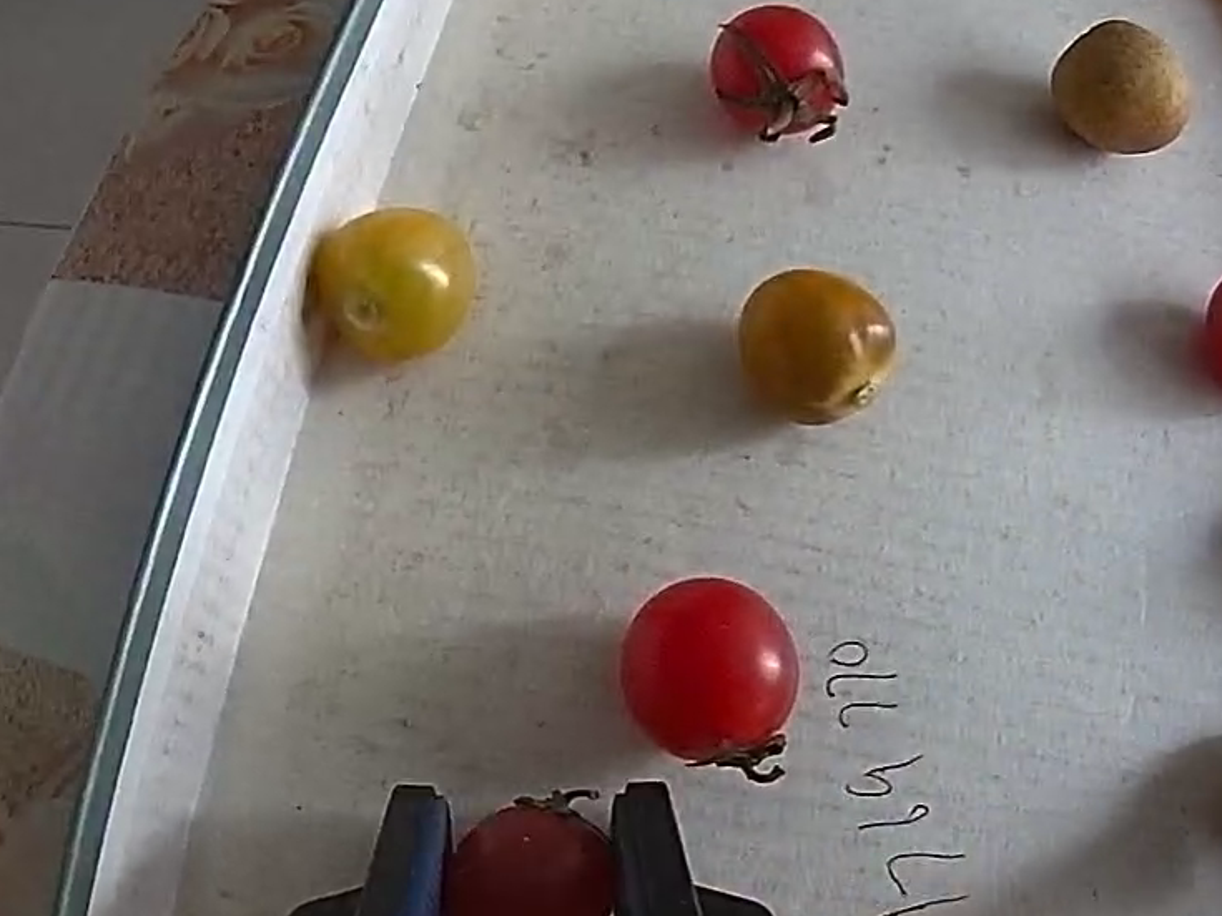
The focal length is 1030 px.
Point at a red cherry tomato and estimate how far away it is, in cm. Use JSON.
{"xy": [704, 665], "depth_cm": 11.7}
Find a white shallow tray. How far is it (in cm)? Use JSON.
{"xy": [1036, 576], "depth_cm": 13.8}
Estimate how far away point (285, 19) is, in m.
0.18
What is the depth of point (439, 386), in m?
0.15
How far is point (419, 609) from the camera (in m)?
0.14
